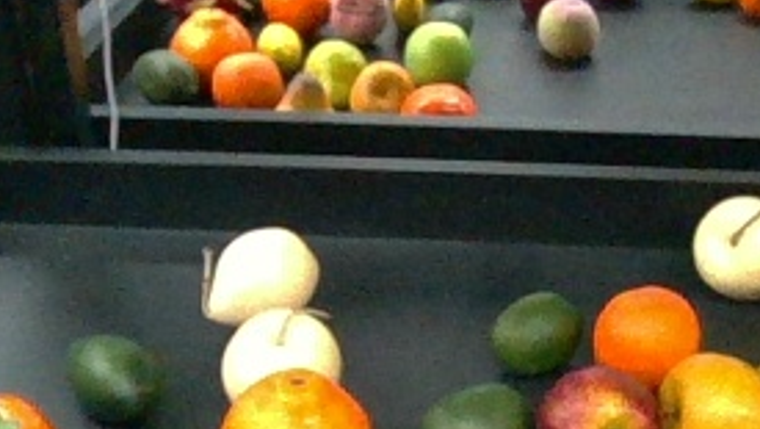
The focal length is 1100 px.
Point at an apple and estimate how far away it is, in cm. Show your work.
Position in the image: (595, 416)
Edge pixels: (537, 427), (659, 427)
Span in pixels = 659 - 537 = 122 px
Actual span ≈ 7.9 cm
Distance from the camera = focal length × actual span / span in pixels = 1100 × 7.9 / 122 = 71.2 cm
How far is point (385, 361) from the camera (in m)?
0.862
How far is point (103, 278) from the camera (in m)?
0.973
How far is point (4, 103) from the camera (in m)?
1.027
